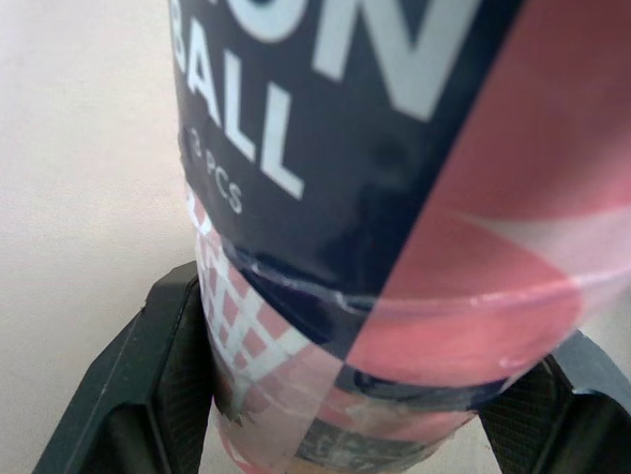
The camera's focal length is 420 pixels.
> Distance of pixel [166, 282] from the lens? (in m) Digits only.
0.074
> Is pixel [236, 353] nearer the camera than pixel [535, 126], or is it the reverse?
pixel [535, 126]
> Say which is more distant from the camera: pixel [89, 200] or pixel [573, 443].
pixel [89, 200]
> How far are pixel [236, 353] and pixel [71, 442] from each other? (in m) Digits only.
0.024
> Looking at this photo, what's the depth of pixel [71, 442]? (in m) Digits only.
0.055
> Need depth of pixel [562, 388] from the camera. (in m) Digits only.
0.061
